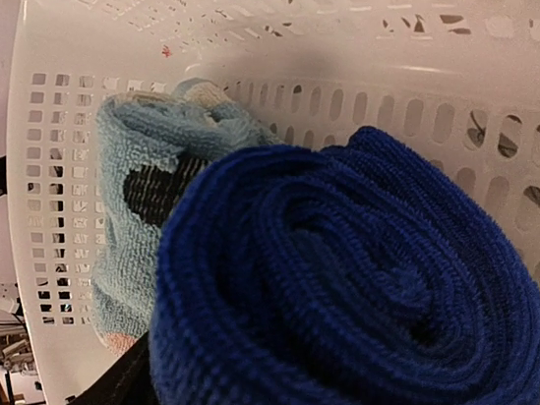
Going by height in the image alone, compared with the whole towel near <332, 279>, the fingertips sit lower.
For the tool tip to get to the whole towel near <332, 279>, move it 1.2 cm right, 4.3 cm up and 1.6 cm back.
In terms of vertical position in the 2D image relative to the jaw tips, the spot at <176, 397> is further down.
